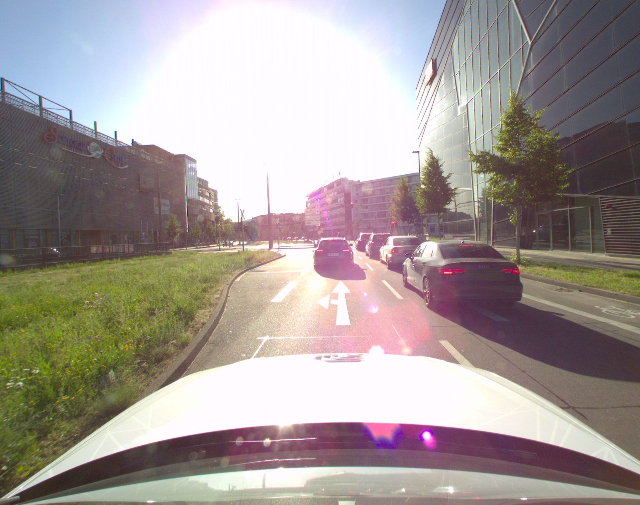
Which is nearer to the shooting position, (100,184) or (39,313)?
(39,313)

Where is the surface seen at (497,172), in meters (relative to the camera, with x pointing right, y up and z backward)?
(6.73, 3.00, -11.08)

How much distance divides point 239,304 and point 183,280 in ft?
11.2

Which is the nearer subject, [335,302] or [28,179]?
[335,302]

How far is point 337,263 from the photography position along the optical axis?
13.2 metres

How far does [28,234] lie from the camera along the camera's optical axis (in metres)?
47.5

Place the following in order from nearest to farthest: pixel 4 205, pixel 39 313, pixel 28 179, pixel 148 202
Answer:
pixel 39 313
pixel 4 205
pixel 28 179
pixel 148 202

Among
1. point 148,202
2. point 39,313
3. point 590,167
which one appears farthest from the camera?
point 148,202

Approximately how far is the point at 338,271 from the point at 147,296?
7.16m

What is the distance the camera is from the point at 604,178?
1274 centimetres

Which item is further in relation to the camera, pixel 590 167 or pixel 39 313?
pixel 590 167

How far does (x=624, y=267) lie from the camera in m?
9.48

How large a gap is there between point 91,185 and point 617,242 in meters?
72.9

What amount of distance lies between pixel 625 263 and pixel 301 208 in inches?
1304

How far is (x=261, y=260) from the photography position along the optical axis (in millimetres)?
18669

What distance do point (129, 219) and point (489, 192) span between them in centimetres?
7454

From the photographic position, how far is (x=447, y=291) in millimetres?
5624

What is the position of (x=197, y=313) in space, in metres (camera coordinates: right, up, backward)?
(-2.34, -1.14, -6.04)

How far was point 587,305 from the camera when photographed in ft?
19.6

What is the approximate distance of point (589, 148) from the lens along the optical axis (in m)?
13.3

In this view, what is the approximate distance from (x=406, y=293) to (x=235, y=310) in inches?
162

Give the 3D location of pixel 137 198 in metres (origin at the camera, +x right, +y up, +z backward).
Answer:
(-41.45, 12.28, -71.33)

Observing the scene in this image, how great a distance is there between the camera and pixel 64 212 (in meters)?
53.2
